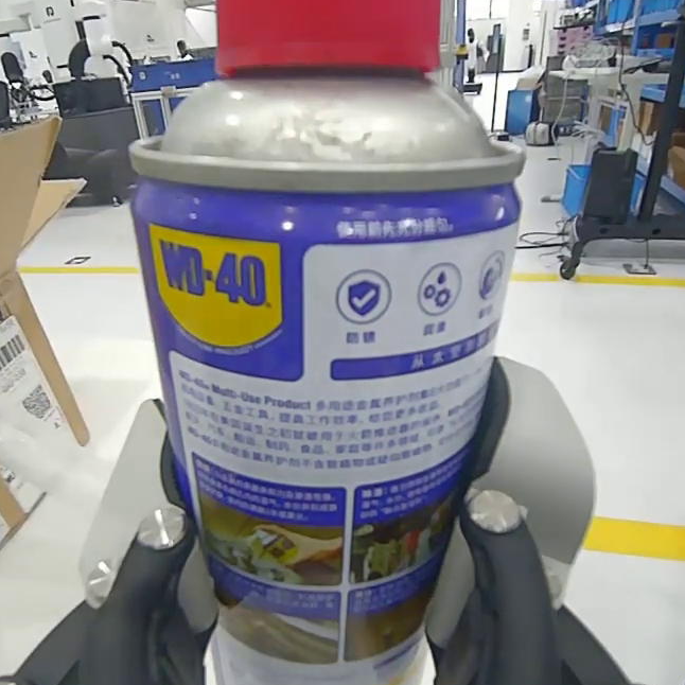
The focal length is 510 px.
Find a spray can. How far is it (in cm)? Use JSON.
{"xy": [322, 306], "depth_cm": 6.6}
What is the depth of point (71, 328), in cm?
234.9
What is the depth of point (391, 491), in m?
0.083
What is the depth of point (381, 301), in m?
0.067
